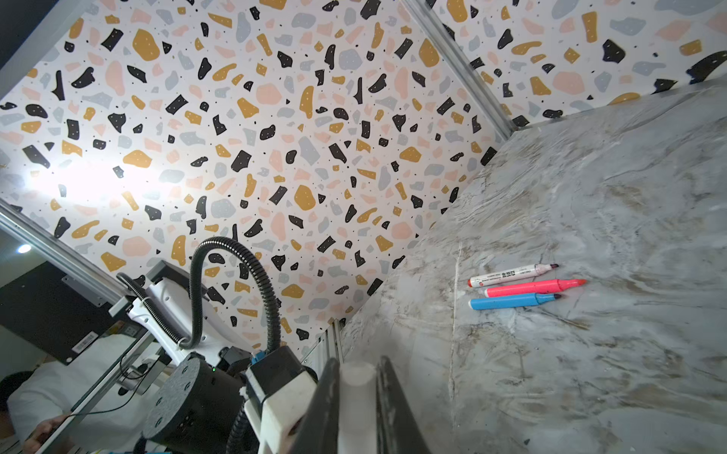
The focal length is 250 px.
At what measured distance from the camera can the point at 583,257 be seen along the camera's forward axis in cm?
32.6

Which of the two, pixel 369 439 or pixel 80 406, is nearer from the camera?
pixel 369 439

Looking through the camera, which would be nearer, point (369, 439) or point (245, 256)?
point (369, 439)

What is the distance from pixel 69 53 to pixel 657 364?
1.110 metres

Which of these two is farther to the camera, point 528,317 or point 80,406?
point 80,406

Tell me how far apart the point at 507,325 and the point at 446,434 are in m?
0.148

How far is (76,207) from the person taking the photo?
0.622m

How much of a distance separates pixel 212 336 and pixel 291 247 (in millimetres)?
378

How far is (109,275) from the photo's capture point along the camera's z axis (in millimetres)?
650

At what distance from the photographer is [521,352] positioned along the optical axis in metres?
0.306

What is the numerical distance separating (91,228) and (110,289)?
5.93 inches

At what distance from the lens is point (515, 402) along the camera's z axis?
0.276 metres

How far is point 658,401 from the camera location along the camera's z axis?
0.203 m

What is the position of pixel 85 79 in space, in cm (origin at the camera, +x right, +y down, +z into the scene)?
(-64.3, -32.2, 60.2)

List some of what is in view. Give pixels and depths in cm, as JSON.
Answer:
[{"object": "pale cap", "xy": [356, 383], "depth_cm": 8.5}]

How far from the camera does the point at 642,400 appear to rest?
21.0cm

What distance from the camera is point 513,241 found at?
1.423 feet

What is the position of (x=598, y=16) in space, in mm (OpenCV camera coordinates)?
(400, -324, 424)
